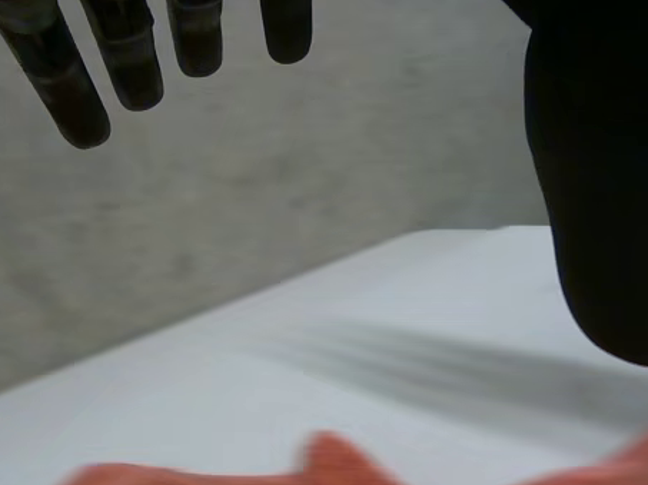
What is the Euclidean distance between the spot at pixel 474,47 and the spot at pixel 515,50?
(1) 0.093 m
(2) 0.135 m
(2)
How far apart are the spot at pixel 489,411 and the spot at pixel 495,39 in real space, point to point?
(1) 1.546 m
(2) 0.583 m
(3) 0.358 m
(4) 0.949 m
(4)
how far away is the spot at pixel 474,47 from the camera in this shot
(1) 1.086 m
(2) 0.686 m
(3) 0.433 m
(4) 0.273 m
(1)
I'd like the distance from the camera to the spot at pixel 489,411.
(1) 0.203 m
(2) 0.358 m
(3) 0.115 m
(2)
